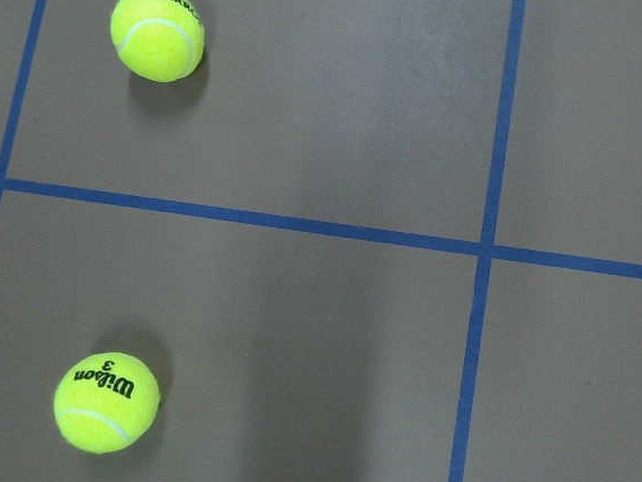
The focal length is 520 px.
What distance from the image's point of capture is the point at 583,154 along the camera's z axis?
38.6 centimetres

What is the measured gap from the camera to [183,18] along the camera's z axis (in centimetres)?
38.0

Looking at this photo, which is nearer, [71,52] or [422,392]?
[422,392]

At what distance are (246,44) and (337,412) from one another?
302 millimetres

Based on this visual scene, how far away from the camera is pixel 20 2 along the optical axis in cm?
46.1

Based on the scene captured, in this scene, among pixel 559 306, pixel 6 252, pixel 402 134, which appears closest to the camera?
pixel 559 306

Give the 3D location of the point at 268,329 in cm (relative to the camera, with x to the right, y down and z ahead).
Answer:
(-4.0, 6.8, 40.1)

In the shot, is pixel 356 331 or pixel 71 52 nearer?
pixel 356 331

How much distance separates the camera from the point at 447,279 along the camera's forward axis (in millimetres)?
389

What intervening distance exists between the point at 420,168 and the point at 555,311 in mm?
145

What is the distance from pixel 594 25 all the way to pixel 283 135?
25.3cm

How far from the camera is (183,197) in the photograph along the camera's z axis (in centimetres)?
42.2

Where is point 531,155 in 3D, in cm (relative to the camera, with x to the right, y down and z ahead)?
(15.9, -6.4, 39.1)

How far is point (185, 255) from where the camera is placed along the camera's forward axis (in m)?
0.42

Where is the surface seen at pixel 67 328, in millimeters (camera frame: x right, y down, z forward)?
(-205, 71, 421)

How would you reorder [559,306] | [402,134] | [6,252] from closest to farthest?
[559,306] < [402,134] < [6,252]

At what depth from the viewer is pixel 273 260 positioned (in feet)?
1.33

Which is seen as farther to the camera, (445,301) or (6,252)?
(6,252)

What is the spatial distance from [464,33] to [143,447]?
0.41 metres

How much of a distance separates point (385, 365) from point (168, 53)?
28.2 cm

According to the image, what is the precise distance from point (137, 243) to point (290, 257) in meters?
0.12

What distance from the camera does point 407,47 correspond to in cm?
41.3

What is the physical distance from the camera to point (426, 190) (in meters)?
0.40
